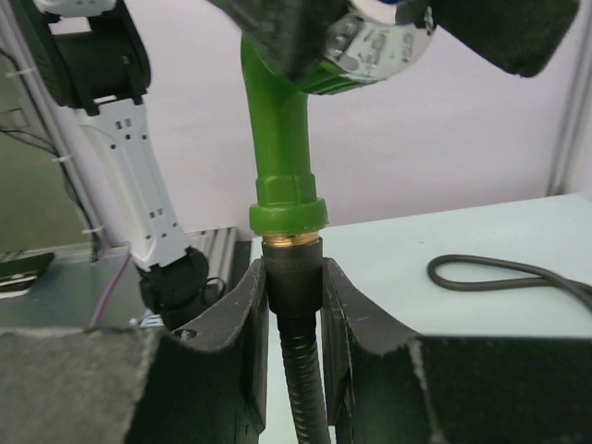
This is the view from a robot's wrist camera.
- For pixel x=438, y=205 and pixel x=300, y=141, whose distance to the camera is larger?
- Pixel x=438, y=205
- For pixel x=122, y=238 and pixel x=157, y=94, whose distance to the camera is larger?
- Pixel x=122, y=238
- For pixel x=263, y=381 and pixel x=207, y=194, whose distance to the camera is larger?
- Pixel x=207, y=194
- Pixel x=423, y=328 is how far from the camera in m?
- 0.500 metres
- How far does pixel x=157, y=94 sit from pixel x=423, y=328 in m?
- 0.611 metres
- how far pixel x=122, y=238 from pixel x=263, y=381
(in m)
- 0.790 metres
